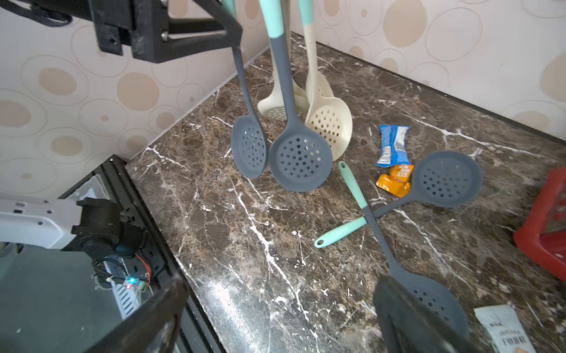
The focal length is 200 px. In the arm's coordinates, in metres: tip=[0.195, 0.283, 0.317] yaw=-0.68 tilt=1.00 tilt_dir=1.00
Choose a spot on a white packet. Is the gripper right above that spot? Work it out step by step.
White packet: at (502, 330)
Where the gripper would land: (312, 296)
Offset right in the image: about 0.268 m
Offset up in the image: about -0.039 m
Image right, in the arm's axes = (cos(yaw), sin(yaw)) = (cos(-0.68), sin(-0.68)) = (0.778, -0.629)
Image up, in the arm's axes = (-sin(yaw), cos(yaw)) = (0.629, 0.778)
Move = offset right * image right + offset up * image up = 0.268 * (0.778, -0.629) + (-0.039) * (0.629, 0.778) = (0.184, -0.199) m
New position = tip + move = (0.195, 0.283) + (0.184, -0.199) = (0.379, 0.084) m
Distance to move = sqrt(0.184^2 + (-0.199)^2) = 0.271 m
Lined up (within 0.02 m)? 0.271 >= 0.02, so no
